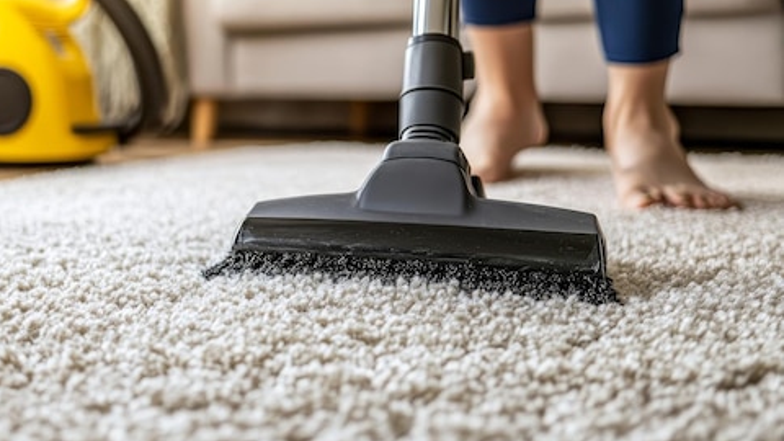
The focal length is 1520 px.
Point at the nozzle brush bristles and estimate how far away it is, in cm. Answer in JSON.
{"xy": [425, 270], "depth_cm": 110.3}
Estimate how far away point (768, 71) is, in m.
2.213
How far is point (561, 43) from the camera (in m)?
2.382
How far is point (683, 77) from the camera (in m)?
2.294
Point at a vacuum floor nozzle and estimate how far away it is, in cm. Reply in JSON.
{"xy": [428, 232], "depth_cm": 107.2}
